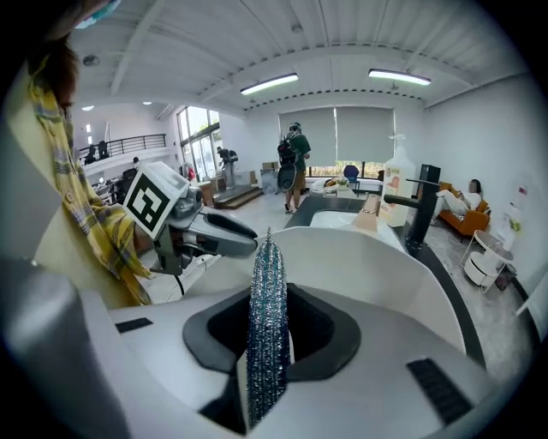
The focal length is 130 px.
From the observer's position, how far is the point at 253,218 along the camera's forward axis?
267.6 centimetres

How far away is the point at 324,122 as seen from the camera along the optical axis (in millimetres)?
2946

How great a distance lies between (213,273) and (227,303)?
0.12 metres

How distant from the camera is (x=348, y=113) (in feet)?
8.59

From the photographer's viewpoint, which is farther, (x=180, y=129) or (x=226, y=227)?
(x=180, y=129)

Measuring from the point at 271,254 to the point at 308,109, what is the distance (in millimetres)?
4282

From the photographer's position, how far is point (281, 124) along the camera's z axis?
3.36 metres

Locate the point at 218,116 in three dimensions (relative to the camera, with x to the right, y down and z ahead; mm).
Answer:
(-1976, -3660, 3683)

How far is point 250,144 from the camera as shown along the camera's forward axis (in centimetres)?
389.7

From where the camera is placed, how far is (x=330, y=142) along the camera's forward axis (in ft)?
10.31

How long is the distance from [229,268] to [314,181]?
13.122ft

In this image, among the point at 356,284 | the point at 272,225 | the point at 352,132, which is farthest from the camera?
the point at 352,132

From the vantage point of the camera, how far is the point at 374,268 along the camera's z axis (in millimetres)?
173

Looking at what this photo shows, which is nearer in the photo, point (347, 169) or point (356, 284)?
point (356, 284)

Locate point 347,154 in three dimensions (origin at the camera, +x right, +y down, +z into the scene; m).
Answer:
(2.044, -1.810, 3.147)

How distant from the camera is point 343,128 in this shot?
2.85m

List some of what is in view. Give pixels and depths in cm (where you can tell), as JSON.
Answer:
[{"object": "pump bottle", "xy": [392, 185], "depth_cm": 33.0}, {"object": "black faucet", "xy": [424, 206]}]

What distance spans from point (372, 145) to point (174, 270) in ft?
14.34
